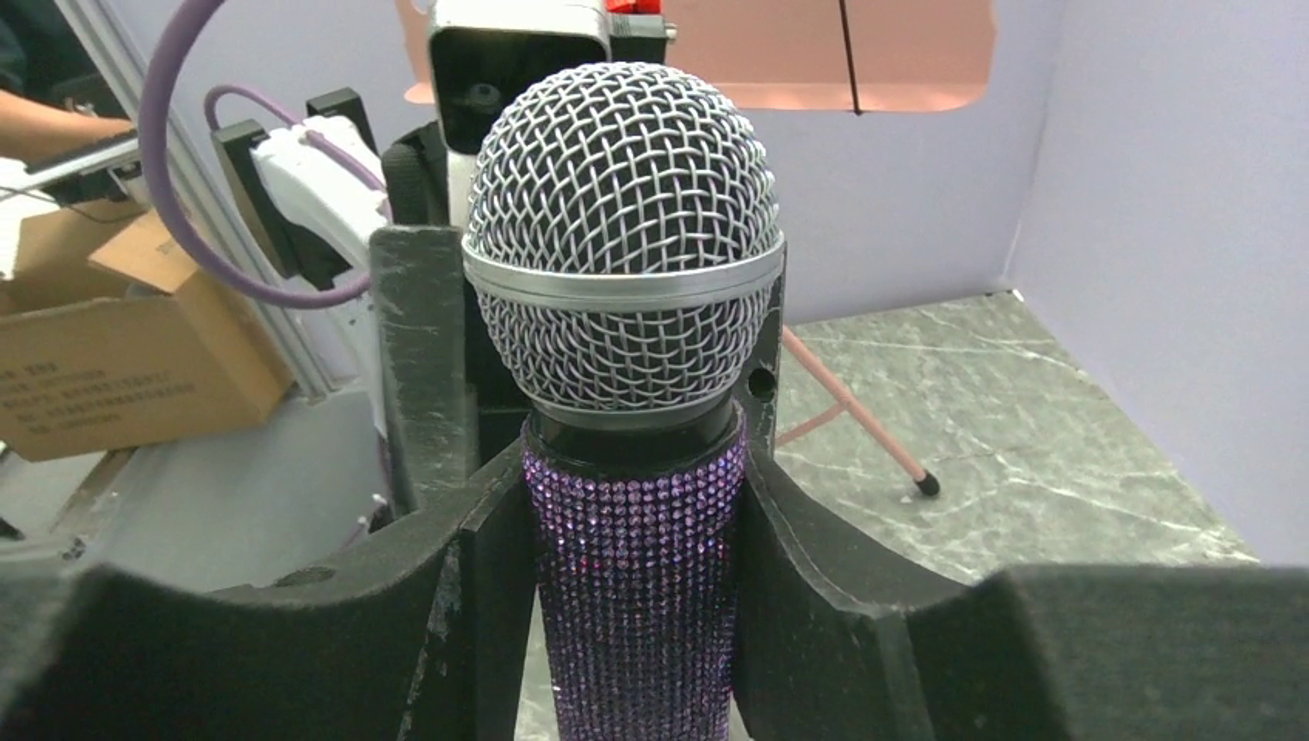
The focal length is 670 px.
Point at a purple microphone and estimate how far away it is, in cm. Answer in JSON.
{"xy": [624, 247], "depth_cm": 9.1}
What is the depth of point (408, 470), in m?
0.156
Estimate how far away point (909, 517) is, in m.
0.670
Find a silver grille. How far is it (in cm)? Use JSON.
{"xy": [624, 178], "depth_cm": 9.0}
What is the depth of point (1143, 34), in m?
0.655
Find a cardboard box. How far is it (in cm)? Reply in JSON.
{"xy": [152, 369], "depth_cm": 84.5}
